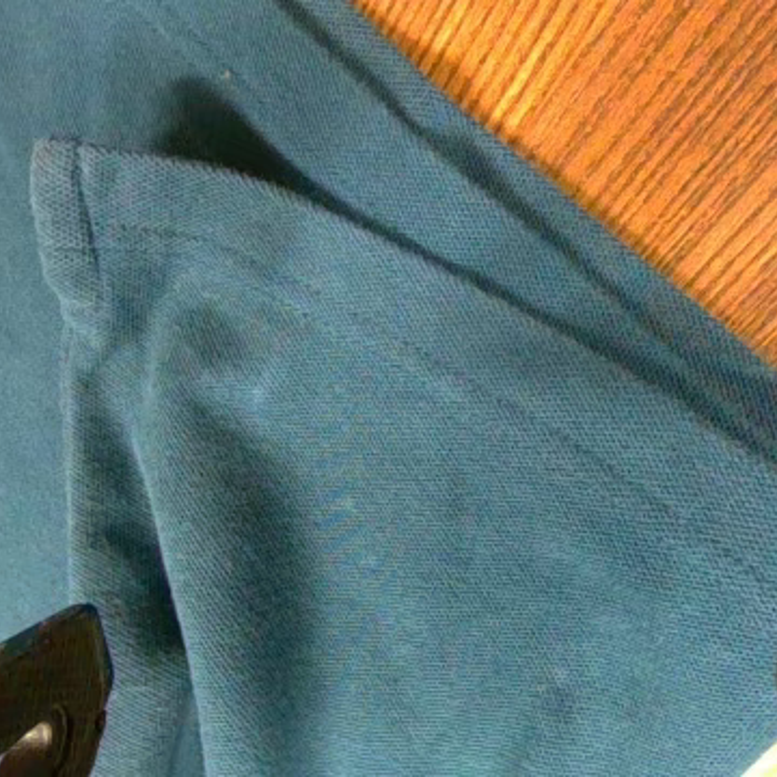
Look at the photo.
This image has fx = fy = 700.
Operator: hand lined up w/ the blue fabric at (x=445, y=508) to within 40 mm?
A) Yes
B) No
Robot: A) Yes
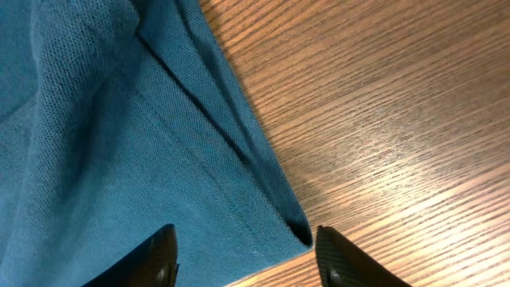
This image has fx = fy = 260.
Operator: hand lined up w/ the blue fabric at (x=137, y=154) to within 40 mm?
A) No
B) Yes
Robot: A) No
